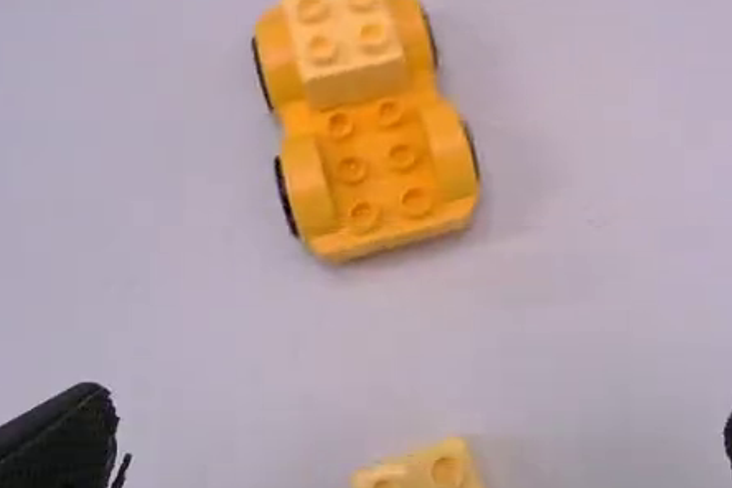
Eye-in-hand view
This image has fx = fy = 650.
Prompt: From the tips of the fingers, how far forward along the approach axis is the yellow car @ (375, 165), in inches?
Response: 4.5 in

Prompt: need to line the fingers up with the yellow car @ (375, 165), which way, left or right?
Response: left

